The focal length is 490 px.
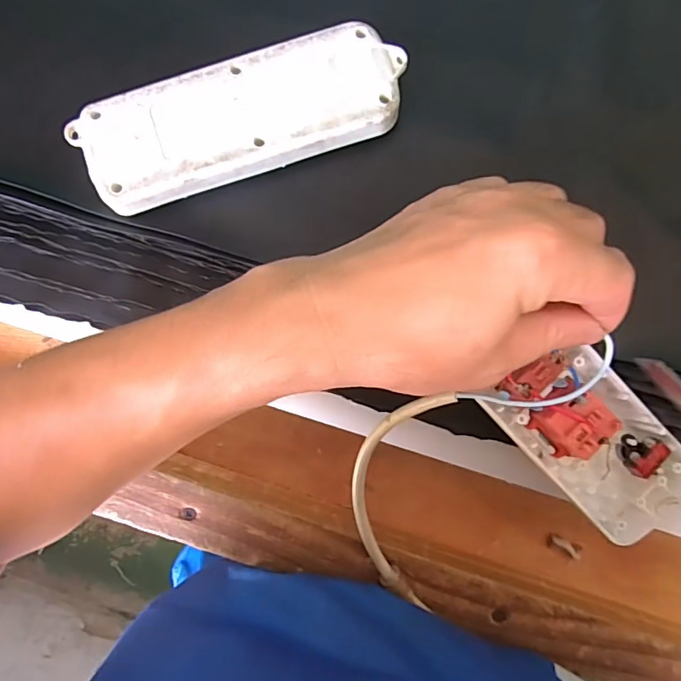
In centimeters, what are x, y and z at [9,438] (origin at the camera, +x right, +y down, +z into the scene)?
(-11.7, 3.5, 17.2)

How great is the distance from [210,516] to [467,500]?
166 mm

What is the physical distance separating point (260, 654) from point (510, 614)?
0.156 meters

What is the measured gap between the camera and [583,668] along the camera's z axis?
295mm

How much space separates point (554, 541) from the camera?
32.9 cm

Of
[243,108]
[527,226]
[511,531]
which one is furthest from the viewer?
[511,531]

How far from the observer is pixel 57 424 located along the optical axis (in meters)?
0.174

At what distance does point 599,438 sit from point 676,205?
0.130 meters

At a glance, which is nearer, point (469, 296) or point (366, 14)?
point (469, 296)

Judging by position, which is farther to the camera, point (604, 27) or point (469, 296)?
point (604, 27)

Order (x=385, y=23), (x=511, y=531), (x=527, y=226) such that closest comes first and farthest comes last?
(x=527, y=226)
(x=385, y=23)
(x=511, y=531)

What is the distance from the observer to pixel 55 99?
0.844 ft

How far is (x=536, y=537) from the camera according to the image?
0.332m

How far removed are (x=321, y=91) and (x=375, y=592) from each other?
264 millimetres

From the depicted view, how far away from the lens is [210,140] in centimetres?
23.7

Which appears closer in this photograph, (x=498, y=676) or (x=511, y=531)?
(x=498, y=676)

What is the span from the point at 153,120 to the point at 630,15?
258mm

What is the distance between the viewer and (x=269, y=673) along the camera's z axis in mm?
204

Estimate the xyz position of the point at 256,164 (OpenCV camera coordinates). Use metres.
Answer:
(-0.042, -0.087, 0.241)

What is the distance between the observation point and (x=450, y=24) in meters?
0.263

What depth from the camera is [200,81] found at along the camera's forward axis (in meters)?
0.241

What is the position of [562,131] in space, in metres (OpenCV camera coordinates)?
(0.117, -0.111, 0.263)

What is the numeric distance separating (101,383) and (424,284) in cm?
11.9
